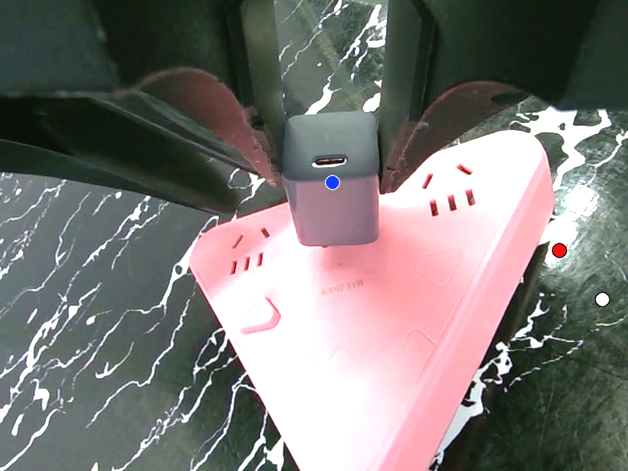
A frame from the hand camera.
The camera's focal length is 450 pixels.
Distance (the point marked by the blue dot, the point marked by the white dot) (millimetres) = 102
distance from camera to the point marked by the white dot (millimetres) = 149
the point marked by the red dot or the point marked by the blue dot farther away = point marked by the red dot
